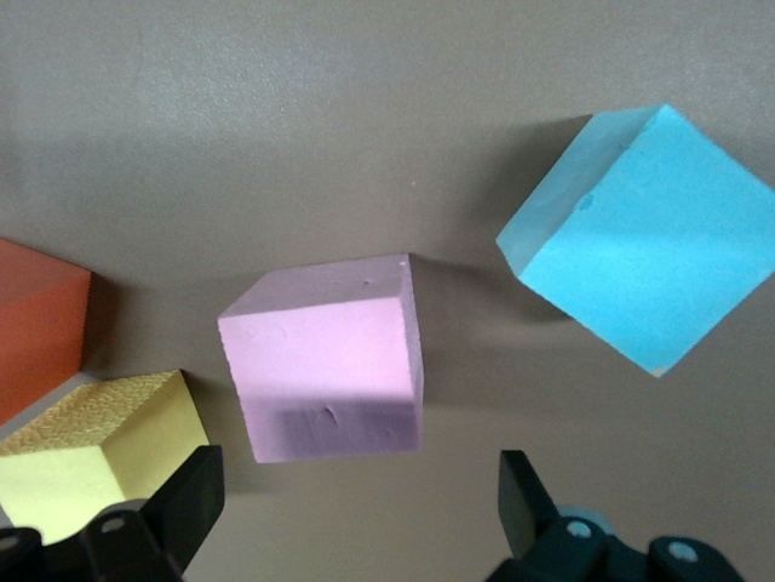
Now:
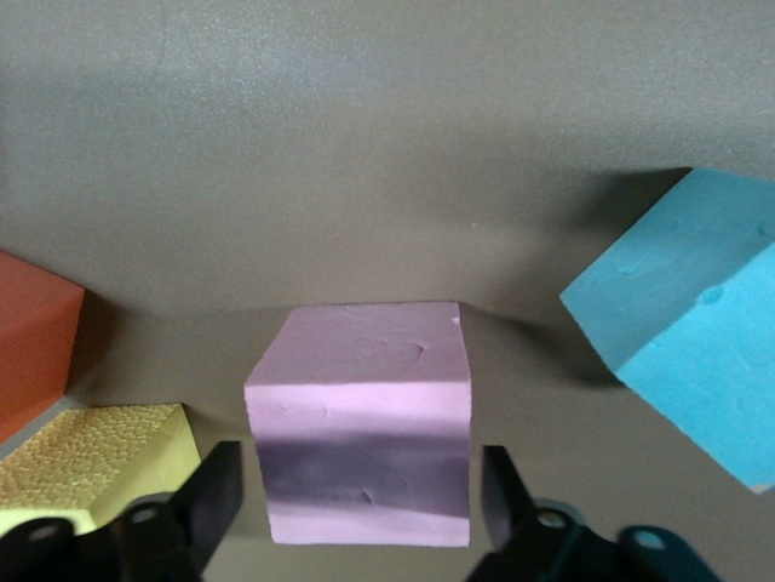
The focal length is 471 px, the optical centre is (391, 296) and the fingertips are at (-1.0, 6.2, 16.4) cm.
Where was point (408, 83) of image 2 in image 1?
[344, 66]
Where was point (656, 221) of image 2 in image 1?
[564, 162]
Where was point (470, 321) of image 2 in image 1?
[422, 270]
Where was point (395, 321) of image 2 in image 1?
[351, 270]
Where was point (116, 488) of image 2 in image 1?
[123, 430]
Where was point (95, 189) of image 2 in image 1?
[93, 183]
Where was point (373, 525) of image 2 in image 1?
[339, 438]
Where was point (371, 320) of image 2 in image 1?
[331, 271]
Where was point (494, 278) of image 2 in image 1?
[438, 229]
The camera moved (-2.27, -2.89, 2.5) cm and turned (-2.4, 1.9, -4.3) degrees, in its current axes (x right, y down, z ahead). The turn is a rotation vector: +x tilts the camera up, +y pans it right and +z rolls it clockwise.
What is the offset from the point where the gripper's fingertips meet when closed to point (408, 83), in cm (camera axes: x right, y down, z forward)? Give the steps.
Match in image 1: (344, 66)
Lens distortion: small
With the camera's turn undone = (344, 66) rotated by (2.4, -1.9, 4.3) degrees = (346, 37)
Disparity in x = 346 − 408 = -62 px
Pixels from centre = 346 − 391 = -45 px
Depth = (focal length × move right − pixels from centre × move ahead) ÷ disparity = (471 × (-2.27) − (-45) × 2.5) ÷ (-62) = (-1069.17 − (-112.5)) ÷ (-62) = -956.67 ÷ (-62) = 15.4 cm
Right of the camera = (x − centre x) × depth ÷ focal length = (408 − 391) × 15.4 ÷ 471 = 0.6 cm
Down from the camera = (y − centre y) × depth ÷ focal length = (83 − 296) × 15.4 ÷ 471 = -7.0 cm
Offset = (right, down, depth) − fingertips = (0.6, -7.0, 15.4) − (-1.0, 6.2, 16.4) = (1.6, -13.2, -1.0) cm
Is that point where the fingertips would close? no
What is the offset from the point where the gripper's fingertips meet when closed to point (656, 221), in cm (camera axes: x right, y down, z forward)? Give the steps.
Match in image 1: (564, 162)
Lens distortion: small
With the camera's turn undone = (564, 162) rotated by (2.4, -1.9, 4.3) degrees = (559, 155)
Disparity in x = 559 − 656 = -97 px
Pixels from centre = 559 − 391 = 168 px
Depth = (focal length × move right − pixels from centre × move ahead) ÷ disparity = (471 × (-2.27) − 168 × 2.5) ÷ (-97) = (-1069.17 − 420) ÷ (-97) = -1489.17 ÷ (-97) = 15.4 cm
Right of the camera = (x − centre x) × depth ÷ focal length = (656 − 391) × 15.4 ÷ 471 = 8.7 cm
Down from the camera = (y − centre y) × depth ÷ focal length = (221 − 296) × 15.4 ÷ 471 = -2.5 cm
Offset = (right, down, depth) − fingertips = (8.7, -2.5, 15.4) − (-1.0, 6.2, 16.4) = (9.7, -8.7, -1.0) cm
Is that point where the fingertips would close? no
